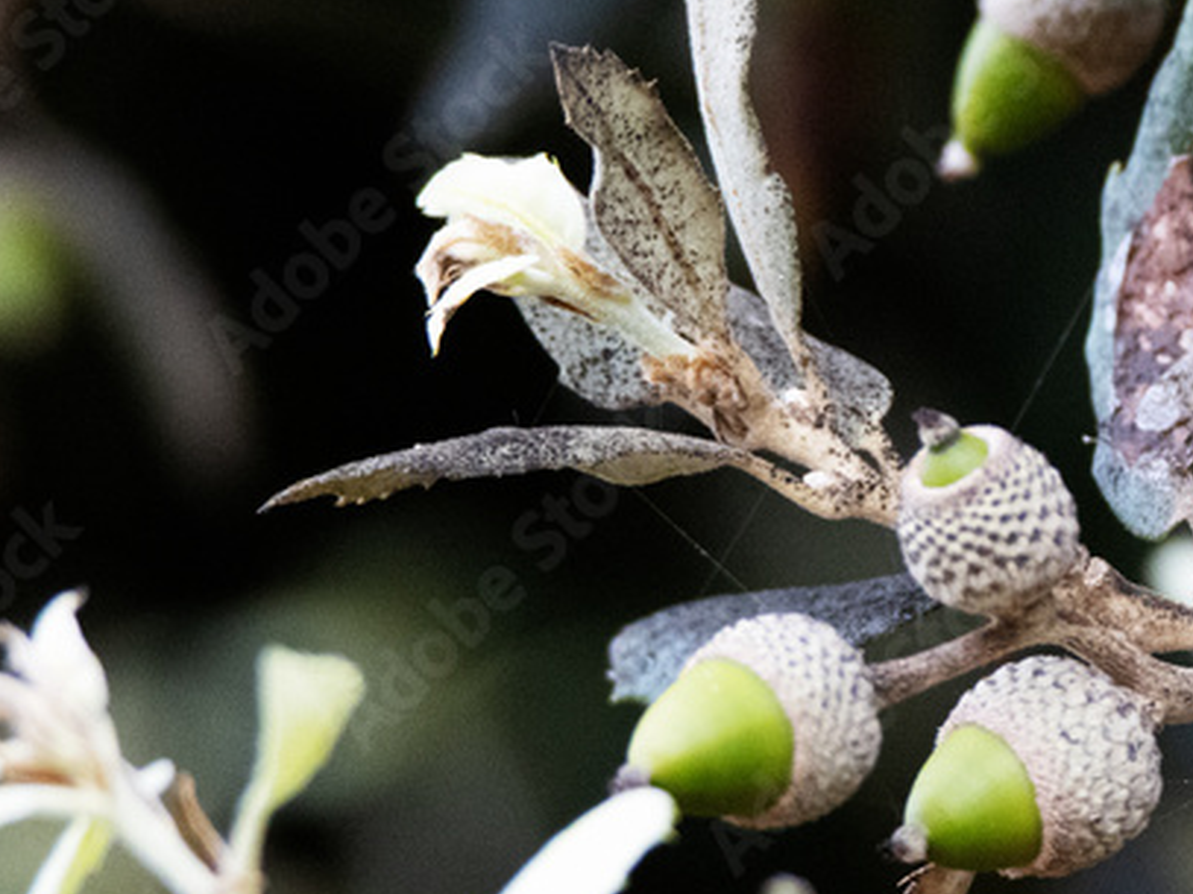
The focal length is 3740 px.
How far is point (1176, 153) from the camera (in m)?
0.262
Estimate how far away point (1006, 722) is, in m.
0.236
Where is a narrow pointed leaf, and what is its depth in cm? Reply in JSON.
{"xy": [1182, 244], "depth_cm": 26.1}
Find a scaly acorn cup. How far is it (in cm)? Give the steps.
Position in the image: (1036, 775)
Edges: (892, 845), (1150, 716)
Size in pixels = sqrt((1150 - 892)**2 + (845 - 716)**2) = 288 px
Physical size ~ 1.8 cm
Distance from the camera = focal length * physical size / size in pixels = 3740 * 1.8 / 288 = 23.4 cm
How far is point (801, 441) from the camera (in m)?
0.242
